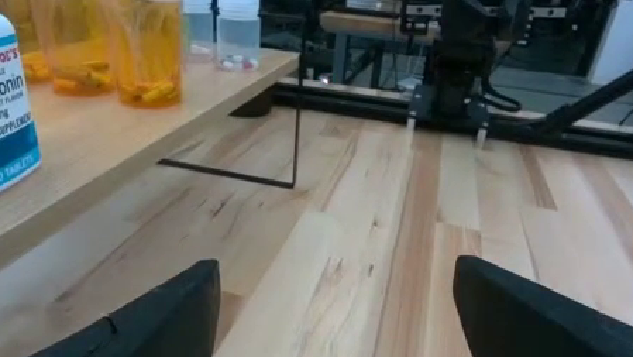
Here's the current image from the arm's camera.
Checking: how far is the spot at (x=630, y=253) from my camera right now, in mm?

Maybe 447 millimeters.

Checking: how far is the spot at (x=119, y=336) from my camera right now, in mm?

Maybe 65 millimeters.

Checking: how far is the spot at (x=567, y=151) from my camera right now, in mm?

Maybe 688 millimeters.

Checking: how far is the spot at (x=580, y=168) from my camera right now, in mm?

Maybe 636 millimeters.

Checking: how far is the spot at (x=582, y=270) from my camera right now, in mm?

Maybe 415 millimeters.

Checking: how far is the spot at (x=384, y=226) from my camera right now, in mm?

Maybe 454 millimeters.

